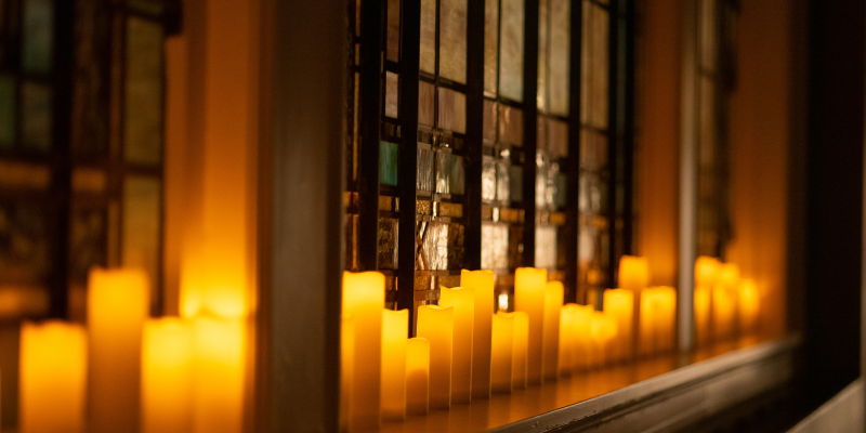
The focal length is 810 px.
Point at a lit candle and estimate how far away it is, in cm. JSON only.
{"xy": [365, 343], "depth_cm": 105.0}
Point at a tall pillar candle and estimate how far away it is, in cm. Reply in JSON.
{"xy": [481, 328], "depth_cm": 121.4}
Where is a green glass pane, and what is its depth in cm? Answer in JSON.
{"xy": [143, 92], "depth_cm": 100.3}
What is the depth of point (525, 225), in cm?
147.7
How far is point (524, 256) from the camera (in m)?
1.474
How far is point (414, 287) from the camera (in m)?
1.223
